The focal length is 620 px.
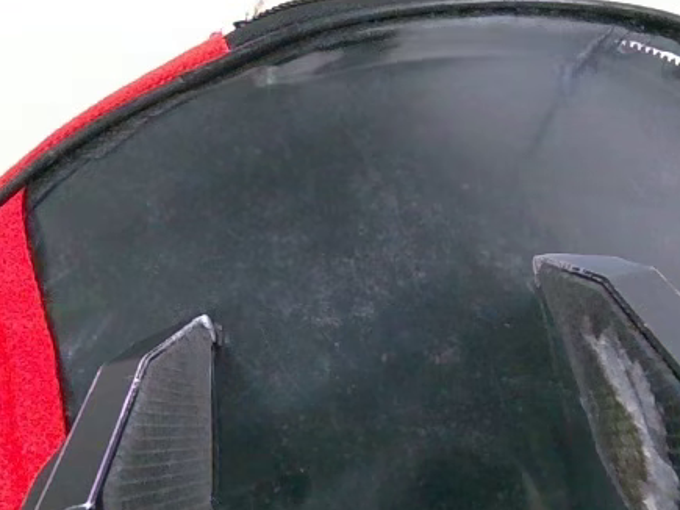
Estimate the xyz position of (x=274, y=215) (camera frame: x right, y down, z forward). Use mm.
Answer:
(-13, -8, 118)

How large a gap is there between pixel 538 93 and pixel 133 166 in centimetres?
8.1

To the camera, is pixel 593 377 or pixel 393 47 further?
pixel 393 47

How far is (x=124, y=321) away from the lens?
10.9cm

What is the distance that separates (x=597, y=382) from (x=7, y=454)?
9.0 cm

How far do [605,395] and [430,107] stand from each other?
0.07m

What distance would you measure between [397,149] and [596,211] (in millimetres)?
39

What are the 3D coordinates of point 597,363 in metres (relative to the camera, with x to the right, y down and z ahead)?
(0.034, 0.015, 0.083)

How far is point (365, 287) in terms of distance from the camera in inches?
4.40

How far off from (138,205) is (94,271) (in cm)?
1.5

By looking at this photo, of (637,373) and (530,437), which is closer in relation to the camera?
(637,373)

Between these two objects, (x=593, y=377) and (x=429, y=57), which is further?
(x=429, y=57)

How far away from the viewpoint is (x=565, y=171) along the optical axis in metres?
0.12

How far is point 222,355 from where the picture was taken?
10.8cm

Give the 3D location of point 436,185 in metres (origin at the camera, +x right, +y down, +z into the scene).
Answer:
(0.018, -0.013, 0.118)

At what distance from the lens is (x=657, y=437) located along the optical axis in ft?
0.23

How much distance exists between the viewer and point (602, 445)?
0.268 ft

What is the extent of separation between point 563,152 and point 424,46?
0.04 meters

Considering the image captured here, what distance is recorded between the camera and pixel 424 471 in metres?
0.10

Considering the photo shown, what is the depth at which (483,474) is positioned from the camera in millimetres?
98

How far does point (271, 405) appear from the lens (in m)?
0.10
